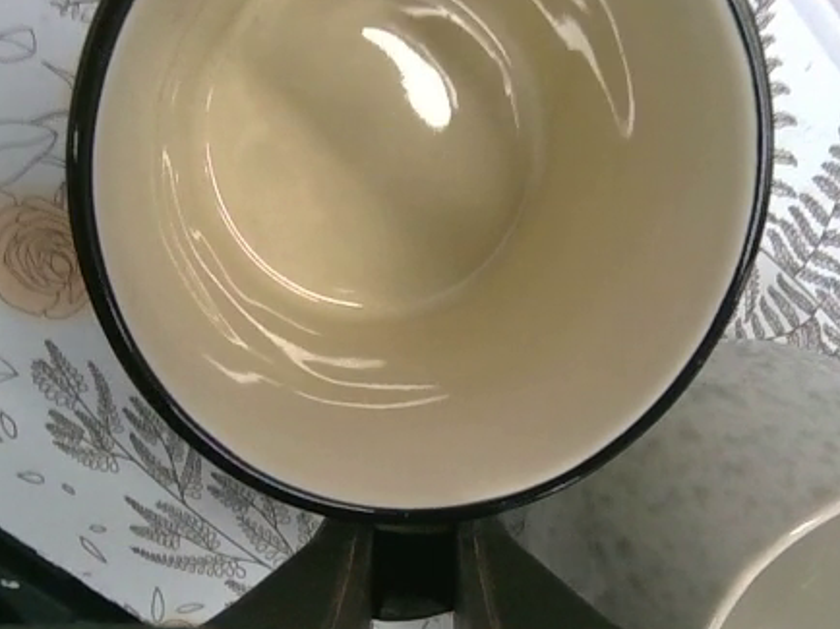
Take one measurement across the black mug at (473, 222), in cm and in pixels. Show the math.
Actual span ≈ 8.9 cm
Edge pixels: (72, 222), (763, 222)
Span in pixels = 763 - 72 = 691 px
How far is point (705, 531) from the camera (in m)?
0.129
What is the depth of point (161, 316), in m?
0.097
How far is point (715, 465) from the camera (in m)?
0.135
